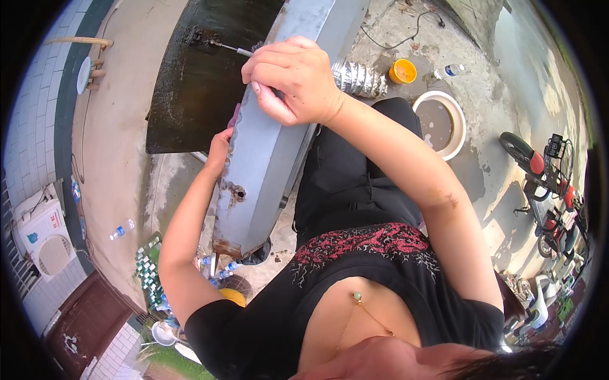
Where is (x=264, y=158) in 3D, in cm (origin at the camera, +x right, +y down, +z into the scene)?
(-4.5, -4.2, 23.0)

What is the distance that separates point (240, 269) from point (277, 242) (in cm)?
47.7

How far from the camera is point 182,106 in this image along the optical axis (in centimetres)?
38.5

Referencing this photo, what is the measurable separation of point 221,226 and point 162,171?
977 mm

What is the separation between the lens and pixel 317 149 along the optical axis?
49.1cm

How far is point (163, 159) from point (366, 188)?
1.062 metres

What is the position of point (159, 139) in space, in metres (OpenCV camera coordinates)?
(-0.356, -0.137, 0.381)

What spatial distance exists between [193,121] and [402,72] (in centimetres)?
99.8

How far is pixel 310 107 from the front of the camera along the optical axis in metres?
0.181

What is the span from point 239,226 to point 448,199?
29.2cm

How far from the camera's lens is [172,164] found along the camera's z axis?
910mm

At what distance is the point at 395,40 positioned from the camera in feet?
2.382

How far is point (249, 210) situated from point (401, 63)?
979mm

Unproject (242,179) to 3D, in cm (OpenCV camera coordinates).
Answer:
(-7.5, -1.8, 24.2)

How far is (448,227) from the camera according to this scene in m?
0.193

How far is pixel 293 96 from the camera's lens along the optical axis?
166mm

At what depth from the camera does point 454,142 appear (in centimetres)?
81.2

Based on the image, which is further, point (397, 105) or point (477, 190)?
point (477, 190)

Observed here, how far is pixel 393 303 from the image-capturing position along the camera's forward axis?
6.95 inches
